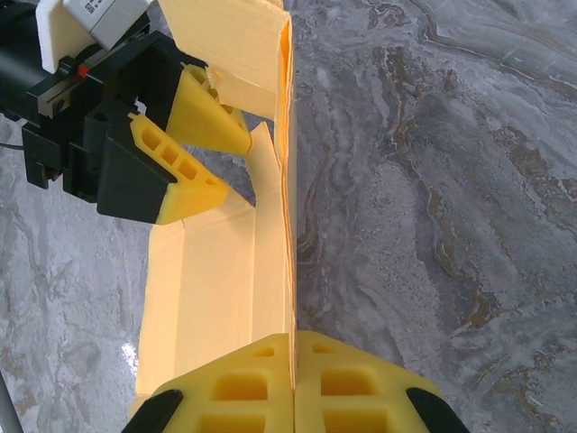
More than 70 cm between the camera and the surface at (174,272)? Yes or no? -> No
More than 20 cm between the camera and the surface at (163,259)? Yes or no? -> Yes
More than 30 cm between the camera and the paper box at (221,299)? Yes or no? -> No
More than 90 cm between the camera and the surface at (503,42)? Yes or no? -> No
More than 53 cm between the camera and the surface at (557,399)? Yes or no? -> No
